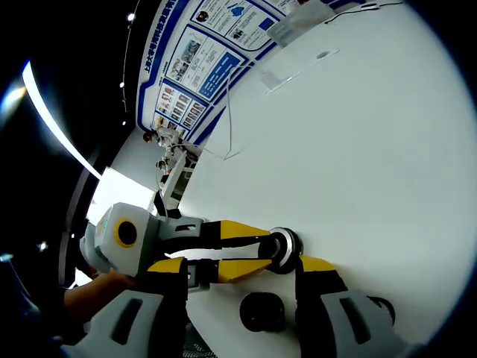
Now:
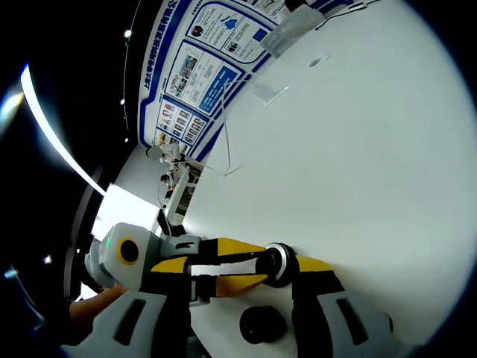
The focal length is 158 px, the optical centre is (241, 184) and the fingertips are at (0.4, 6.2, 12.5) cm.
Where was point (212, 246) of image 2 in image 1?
[214, 229]
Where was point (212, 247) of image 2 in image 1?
[215, 230]
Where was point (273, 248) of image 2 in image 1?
[278, 233]
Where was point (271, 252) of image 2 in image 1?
[276, 237]
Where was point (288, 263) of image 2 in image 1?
[294, 249]
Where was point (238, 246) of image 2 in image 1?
[241, 229]
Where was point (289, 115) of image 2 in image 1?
[294, 103]
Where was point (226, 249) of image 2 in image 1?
[229, 232]
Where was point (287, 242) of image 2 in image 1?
[291, 227]
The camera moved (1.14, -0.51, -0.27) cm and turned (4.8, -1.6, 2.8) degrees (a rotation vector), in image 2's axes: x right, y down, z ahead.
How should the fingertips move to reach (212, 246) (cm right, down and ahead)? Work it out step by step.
Match in image 1: (214, 229)
Lens distortion: too large to triangulate
Depth by eye: about 15.0 cm
Right of the camera: about -3.0 cm
Down from the camera: about 6.2 cm
From the fingertips = (right, down, depth) - fingertips = (-3.0, 6.2, 15.0) - (0.4, 6.2, 12.5) = (-3.4, 0.0, 2.5) cm
Would closing now pinch that exact spot? no
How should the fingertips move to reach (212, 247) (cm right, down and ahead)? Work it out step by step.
Match in image 1: (215, 230)
Lens distortion: small
With the camera's turn undone = (215, 230) rotated by (-4.8, 1.6, -2.8) degrees = (221, 246)
Parallax in x = 221 - 212 = 9 px, too small to triangulate
Depth by eye: about 14.8 cm
Right of the camera: about -2.9 cm
Down from the camera: about 6.3 cm
From the fingertips = (right, down, depth) - fingertips = (-2.9, 6.3, 14.8) - (0.4, 6.2, 12.5) = (-3.3, 0.1, 2.3) cm
Would closing now pinch that exact spot? no
